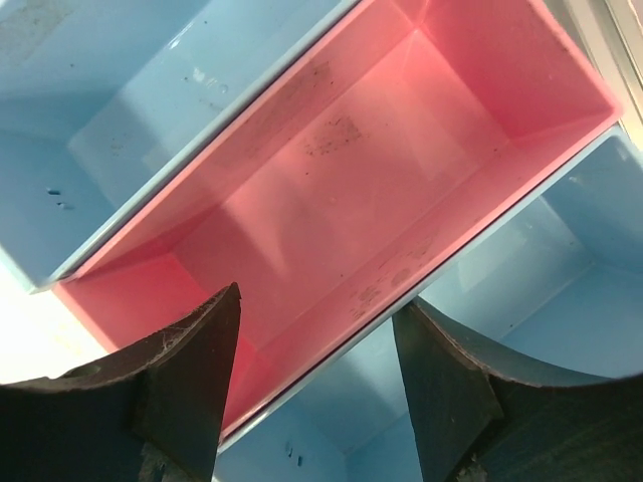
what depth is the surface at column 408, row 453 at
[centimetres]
Roughly 20.1 cm
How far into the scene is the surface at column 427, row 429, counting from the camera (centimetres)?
Roughly 10.3 cm
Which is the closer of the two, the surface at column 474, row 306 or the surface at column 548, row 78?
The surface at column 548, row 78
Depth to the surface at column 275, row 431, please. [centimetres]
Roughly 19.6 cm
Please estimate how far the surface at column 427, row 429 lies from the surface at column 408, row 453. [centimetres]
Roughly 11.6 cm
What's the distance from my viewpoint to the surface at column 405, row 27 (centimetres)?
Roughly 17.2 cm
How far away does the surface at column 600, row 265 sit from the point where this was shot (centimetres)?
Roughly 19.5 cm
